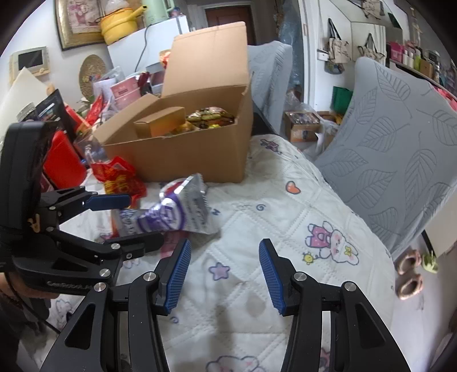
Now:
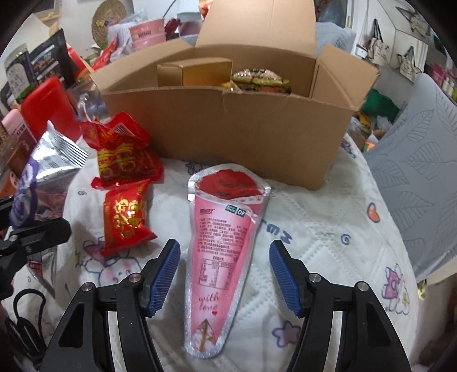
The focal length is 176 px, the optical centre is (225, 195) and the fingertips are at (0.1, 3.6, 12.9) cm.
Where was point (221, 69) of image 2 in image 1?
[177, 115]
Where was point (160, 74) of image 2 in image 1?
[136, 128]
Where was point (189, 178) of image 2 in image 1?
[160, 190]
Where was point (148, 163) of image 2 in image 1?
[136, 186]
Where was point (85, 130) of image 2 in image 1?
[94, 170]
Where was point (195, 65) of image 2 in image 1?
[156, 119]
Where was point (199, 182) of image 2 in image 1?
[166, 192]
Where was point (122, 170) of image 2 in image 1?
[121, 192]
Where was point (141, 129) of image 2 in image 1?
[130, 165]
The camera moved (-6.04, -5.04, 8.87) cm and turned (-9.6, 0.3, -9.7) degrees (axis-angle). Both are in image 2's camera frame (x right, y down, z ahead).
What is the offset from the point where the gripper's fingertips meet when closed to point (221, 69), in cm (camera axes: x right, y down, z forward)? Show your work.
Match in image 1: (177, 115)
Lens distortion: too large to triangulate
Depth by eye: about 19.1 cm
Right of the camera: about -0.5 cm
Down from the camera: about -16.7 cm
From the fingertips = (right, down, depth) - fingertips = (-0.5, -16.7, 19.1) - (0.1, 3.6, 12.9) = (-0.6, -20.3, 6.2) cm
Would closing now pinch that exact spot? no
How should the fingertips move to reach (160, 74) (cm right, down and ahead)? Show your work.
Match in image 1: (136, 128)
Lens distortion: too large to triangulate
Depth by eye: about 15.8 cm
Right of the camera: about -7.4 cm
Down from the camera: about -13.9 cm
From the fingertips = (right, down, depth) - fingertips = (-7.4, -13.9, 15.8) - (0.1, 3.6, 12.9) = (-7.5, -17.5, 2.9) cm
Would closing now pinch that exact spot? no
